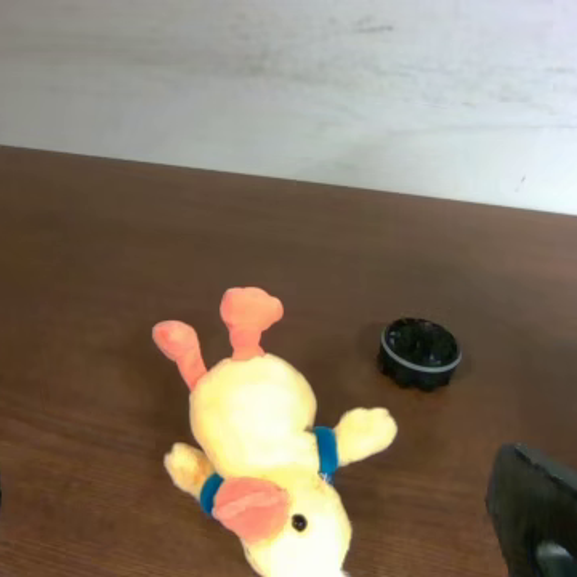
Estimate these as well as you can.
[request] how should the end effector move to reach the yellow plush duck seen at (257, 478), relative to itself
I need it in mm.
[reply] Right: 5 millimetres, down: 102 millimetres and forward: 97 millimetres
